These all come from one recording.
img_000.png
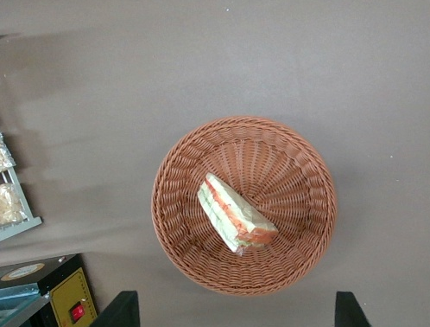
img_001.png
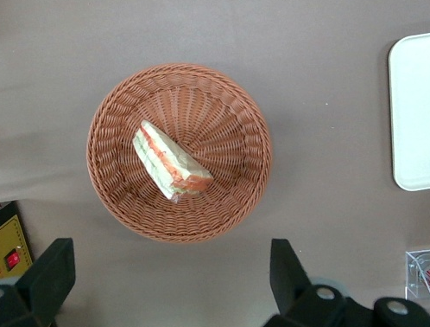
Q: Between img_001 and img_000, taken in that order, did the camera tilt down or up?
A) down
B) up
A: B
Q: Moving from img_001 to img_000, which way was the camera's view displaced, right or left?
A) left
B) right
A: A
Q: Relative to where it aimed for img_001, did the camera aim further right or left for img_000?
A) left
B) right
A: A
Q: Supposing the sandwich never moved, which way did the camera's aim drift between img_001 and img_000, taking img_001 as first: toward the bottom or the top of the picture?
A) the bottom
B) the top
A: B
